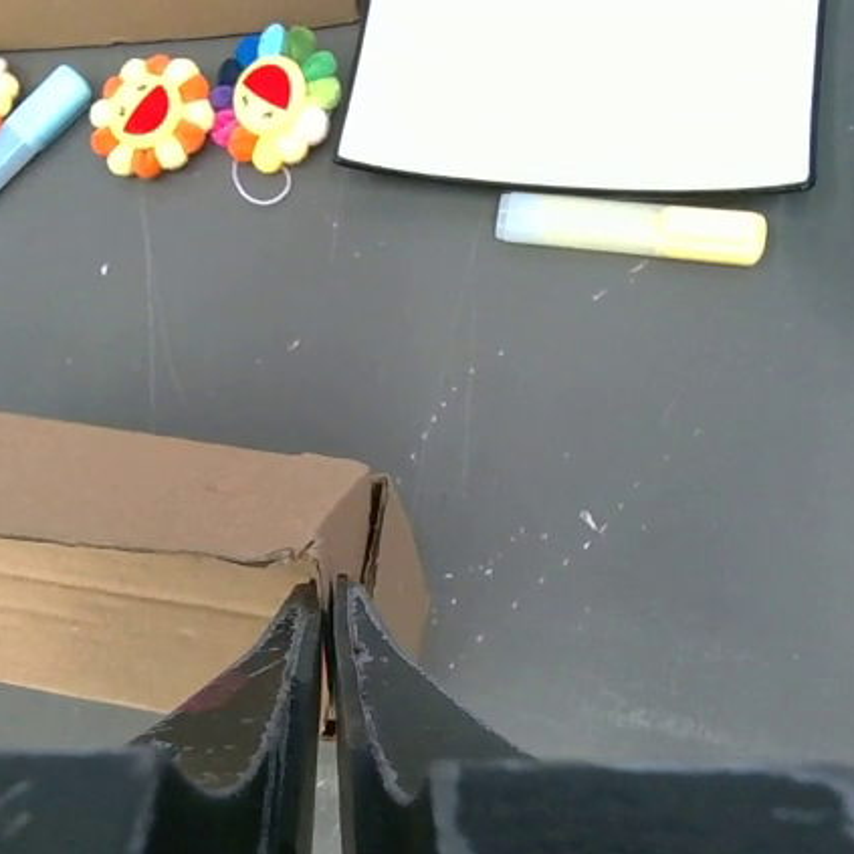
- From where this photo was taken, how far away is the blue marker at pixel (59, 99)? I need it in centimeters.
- 41.7 centimeters
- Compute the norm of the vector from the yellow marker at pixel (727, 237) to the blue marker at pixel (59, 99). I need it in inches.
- 13.5 inches
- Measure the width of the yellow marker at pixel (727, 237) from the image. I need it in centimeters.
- 2.2 centimeters
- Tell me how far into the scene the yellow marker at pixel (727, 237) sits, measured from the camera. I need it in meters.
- 0.344 meters
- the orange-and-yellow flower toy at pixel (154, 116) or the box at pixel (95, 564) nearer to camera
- The box
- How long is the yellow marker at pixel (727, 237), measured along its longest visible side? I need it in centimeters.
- 11.6 centimeters
